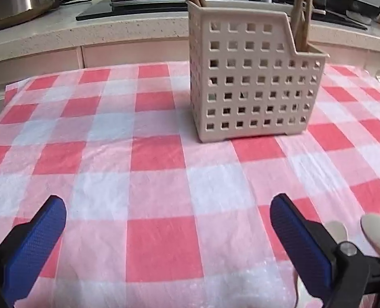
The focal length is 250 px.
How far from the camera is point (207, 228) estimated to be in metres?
0.20

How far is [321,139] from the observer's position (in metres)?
0.29

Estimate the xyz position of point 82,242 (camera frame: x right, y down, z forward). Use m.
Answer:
(-0.085, 0.075, 0.182)

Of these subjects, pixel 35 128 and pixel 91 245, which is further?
pixel 35 128

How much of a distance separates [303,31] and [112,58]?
1.190 ft

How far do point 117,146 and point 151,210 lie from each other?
3.88 inches

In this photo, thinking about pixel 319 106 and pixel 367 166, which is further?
pixel 319 106

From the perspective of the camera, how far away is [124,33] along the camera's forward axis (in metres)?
0.41

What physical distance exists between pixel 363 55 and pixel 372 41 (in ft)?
0.17

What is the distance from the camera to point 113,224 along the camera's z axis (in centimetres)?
19.8

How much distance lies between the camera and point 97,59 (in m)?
0.45

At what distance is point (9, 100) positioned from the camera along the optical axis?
0.41 m

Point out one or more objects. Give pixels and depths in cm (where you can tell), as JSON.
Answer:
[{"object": "black stove", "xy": [137, 2], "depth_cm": 55.3}, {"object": "light stone counter", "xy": [7, 34]}]

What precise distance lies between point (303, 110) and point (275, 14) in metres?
0.12

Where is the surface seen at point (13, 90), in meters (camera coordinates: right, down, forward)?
(-0.375, -0.129, 0.422)

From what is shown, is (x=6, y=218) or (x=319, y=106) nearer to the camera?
(x=6, y=218)

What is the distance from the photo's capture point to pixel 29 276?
2.79 inches

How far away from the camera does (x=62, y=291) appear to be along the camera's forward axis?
0.15 metres
